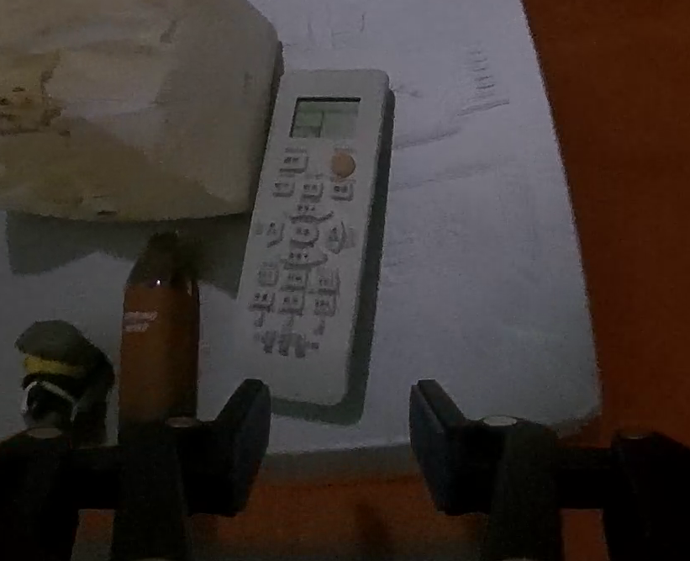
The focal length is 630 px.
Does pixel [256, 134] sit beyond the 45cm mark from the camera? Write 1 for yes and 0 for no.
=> 0
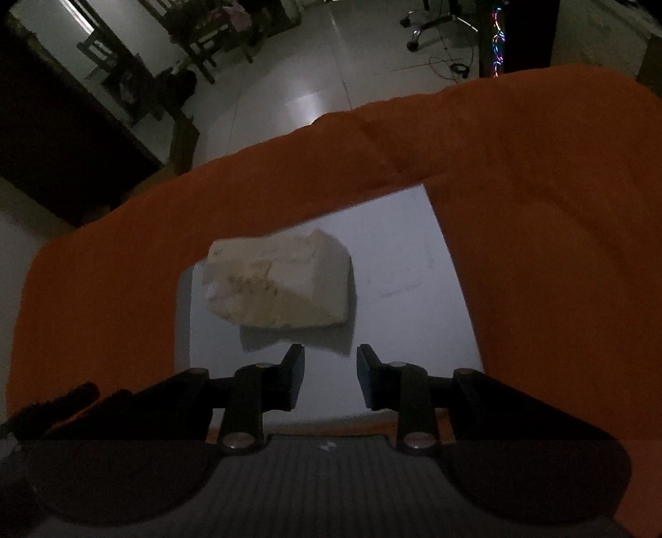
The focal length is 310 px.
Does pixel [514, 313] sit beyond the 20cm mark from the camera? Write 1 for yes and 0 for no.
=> 1
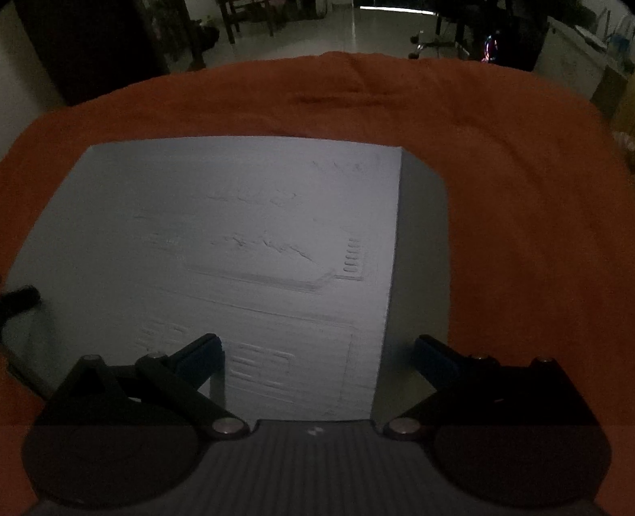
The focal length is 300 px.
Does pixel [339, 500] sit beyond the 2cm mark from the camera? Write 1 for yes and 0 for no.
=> 1
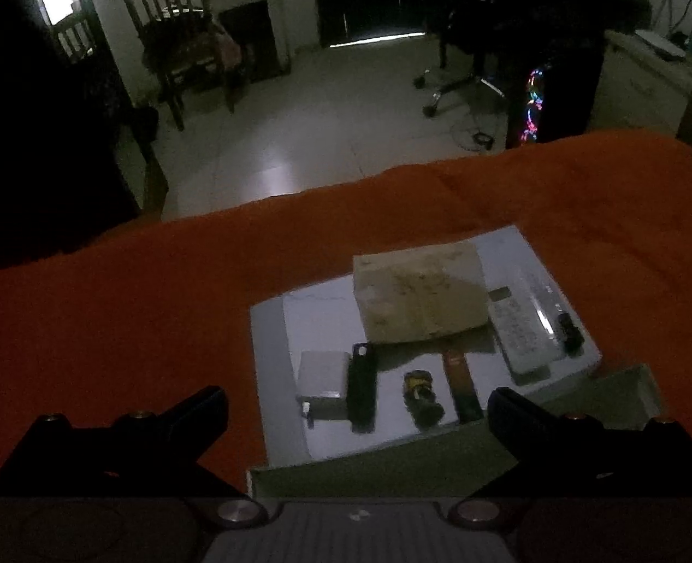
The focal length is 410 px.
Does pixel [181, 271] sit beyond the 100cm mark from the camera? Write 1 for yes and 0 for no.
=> 0
